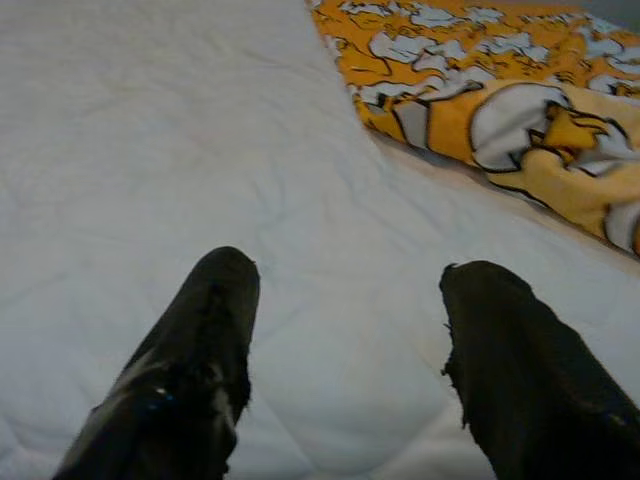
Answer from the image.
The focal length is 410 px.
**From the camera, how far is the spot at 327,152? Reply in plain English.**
The depth is 0.469 m.

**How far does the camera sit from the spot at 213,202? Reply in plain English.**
Approximately 0.388 m.

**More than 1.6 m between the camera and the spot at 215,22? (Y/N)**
N.

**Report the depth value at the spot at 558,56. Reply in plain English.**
0.747 m.

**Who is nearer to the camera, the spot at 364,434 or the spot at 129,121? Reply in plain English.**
The spot at 364,434 is closest.

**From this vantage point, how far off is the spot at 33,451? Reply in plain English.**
Estimated at 0.247 m.

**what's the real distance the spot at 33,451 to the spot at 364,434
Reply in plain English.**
The distance is about 0.205 m.

